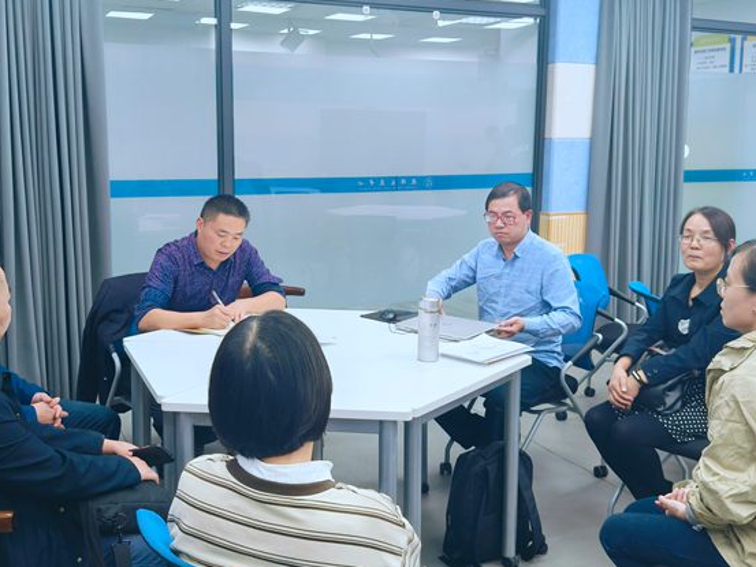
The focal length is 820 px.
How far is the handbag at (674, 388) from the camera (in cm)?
299.2
